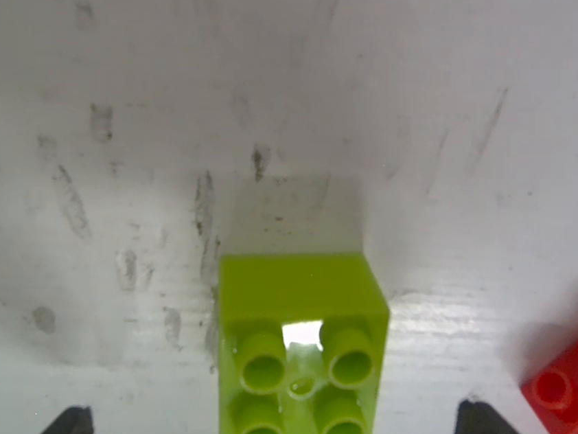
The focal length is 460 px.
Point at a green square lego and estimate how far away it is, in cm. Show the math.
Position in the image: (298, 395)
Edges: (220, 356), (382, 356)
Span in the image = 382 - 220 = 162 px
Actual span ~ 3.0 cm
Depth = focal length * actual span / span in the image = 460 * 3.0 / 162 = 8.5 cm
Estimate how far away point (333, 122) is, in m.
0.091
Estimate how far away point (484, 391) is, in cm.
12.3
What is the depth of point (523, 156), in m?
0.098
